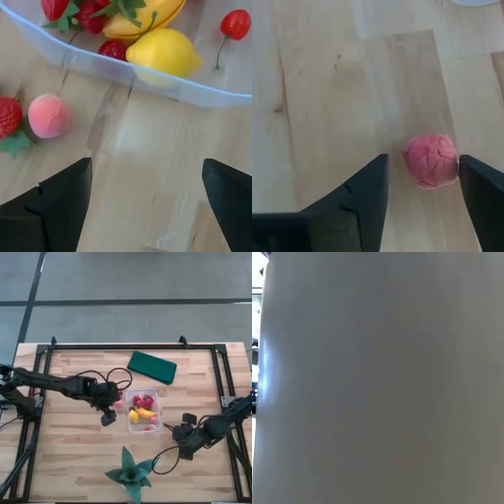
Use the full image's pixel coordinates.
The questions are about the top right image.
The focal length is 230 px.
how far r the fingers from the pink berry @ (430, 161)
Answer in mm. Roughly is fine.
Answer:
Close to 4 millimetres.
